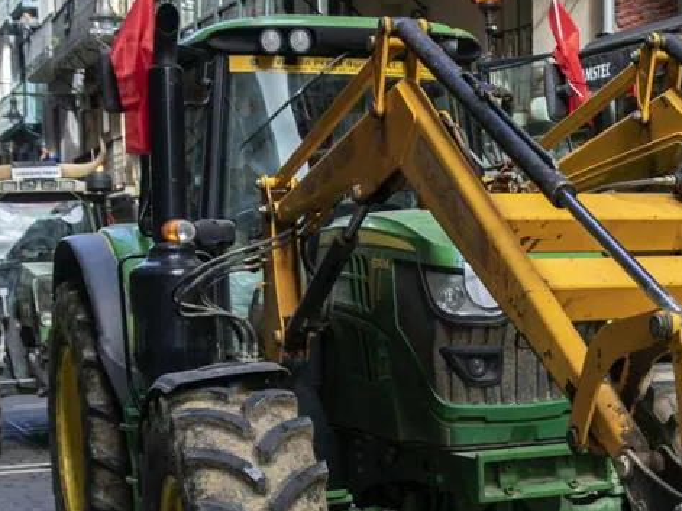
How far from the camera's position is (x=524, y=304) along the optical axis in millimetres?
3907

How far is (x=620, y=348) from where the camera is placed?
353 cm

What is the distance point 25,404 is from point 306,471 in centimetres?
1493

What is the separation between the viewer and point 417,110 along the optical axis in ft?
14.9

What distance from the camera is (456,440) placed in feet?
16.7

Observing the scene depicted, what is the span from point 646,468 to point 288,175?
96.0 inches

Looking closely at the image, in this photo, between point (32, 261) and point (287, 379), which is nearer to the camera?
point (287, 379)

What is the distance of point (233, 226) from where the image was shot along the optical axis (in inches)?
239

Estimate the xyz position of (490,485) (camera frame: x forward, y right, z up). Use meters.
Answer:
(5.08, 0.54, -0.84)

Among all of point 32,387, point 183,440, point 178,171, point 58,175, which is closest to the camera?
point 183,440

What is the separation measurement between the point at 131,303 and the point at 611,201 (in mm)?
2607

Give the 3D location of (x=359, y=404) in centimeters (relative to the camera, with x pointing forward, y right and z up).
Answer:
(568, 8, -60)

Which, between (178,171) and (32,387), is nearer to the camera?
(178,171)

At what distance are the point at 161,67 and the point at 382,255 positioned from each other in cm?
117

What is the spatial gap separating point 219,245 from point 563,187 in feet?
8.31

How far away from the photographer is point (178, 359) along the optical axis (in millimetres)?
5751

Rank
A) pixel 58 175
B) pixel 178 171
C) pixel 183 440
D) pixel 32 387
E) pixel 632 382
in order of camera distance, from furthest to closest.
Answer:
pixel 58 175 → pixel 32 387 → pixel 178 171 → pixel 183 440 → pixel 632 382

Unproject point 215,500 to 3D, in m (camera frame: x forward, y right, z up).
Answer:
(4.49, -0.39, -0.77)

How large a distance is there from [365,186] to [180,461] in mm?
1127

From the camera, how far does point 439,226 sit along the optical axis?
16.2ft

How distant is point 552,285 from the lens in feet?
13.1

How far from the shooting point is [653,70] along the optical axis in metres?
5.09

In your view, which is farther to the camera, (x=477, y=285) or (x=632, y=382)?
(x=477, y=285)
